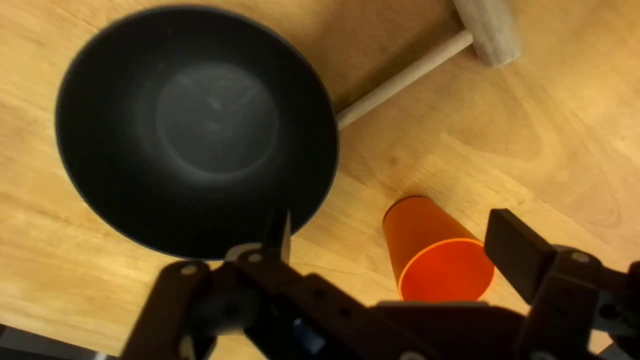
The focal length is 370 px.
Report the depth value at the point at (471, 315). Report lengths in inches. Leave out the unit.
3.6
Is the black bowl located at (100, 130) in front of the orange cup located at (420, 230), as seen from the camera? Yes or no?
Yes
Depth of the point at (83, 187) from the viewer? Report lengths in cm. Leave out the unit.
23.7
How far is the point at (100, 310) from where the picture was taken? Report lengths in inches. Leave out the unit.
14.3
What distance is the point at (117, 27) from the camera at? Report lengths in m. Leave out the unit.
0.198
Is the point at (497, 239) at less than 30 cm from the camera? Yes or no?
Yes
